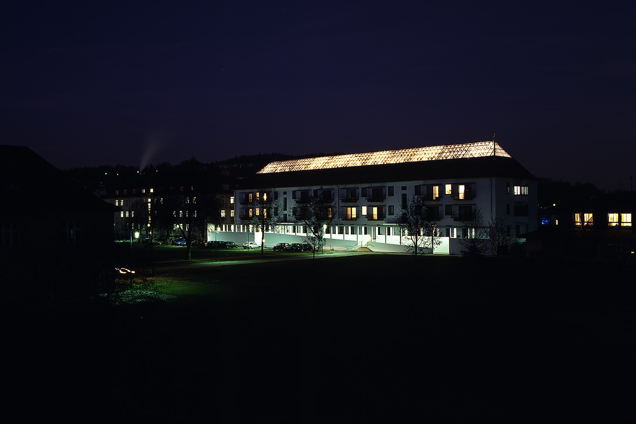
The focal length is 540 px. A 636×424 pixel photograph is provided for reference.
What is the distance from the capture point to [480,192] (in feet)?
219

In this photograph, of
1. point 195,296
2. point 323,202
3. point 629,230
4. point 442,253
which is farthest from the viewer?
point 323,202

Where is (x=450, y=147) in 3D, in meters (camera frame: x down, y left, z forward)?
(-9.19, -18.77, 76.69)

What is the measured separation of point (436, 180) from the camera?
70625 millimetres

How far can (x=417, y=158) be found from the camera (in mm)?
78625

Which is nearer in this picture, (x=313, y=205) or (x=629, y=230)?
(x=629, y=230)

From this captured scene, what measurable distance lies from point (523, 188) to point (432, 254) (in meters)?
15.6

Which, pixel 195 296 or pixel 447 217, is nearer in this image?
pixel 195 296

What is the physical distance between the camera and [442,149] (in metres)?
77.2

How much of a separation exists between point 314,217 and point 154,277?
37.1 metres

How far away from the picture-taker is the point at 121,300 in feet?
96.8

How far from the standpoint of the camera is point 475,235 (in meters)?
61.0

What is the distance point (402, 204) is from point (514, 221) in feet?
47.7

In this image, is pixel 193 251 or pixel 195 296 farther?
pixel 193 251

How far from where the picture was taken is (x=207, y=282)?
41.2m

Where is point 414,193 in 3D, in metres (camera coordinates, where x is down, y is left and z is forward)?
(-2.55, -12.96, 72.81)

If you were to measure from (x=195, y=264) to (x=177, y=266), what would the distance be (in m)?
2.28

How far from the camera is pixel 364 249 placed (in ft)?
246

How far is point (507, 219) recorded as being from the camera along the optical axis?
67.1 m

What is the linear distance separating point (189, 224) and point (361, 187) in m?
25.7

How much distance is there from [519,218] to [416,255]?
2337 cm

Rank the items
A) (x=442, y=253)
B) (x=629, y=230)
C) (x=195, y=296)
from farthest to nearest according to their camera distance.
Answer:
(x=442, y=253) > (x=629, y=230) > (x=195, y=296)

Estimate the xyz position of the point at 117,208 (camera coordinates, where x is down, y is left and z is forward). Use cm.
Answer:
(-24, 1341, 3603)
